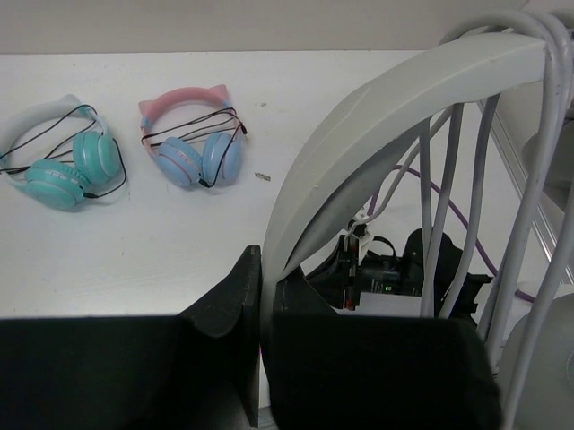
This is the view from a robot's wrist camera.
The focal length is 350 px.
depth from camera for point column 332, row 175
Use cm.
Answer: around 9.1 centimeters
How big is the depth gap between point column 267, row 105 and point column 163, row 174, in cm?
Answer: around 9.6 centimeters
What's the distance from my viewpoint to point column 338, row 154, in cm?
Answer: around 9.0 centimeters
